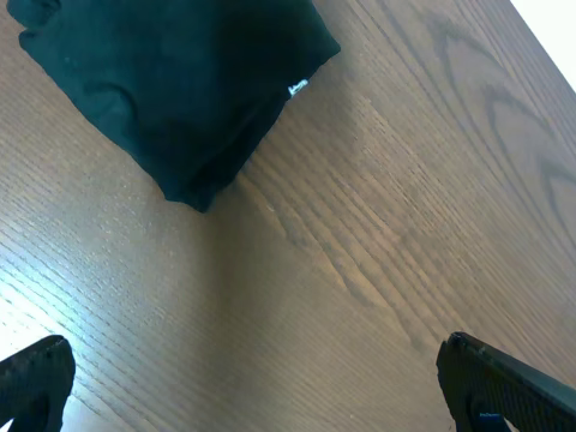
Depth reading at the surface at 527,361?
0.435 metres
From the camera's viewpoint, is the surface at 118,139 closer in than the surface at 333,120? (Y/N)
Y
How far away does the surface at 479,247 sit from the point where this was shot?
0.406 metres
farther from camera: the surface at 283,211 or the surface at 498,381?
The surface at 283,211
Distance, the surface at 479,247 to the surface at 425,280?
0.075 metres
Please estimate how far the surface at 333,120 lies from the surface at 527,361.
0.337 metres
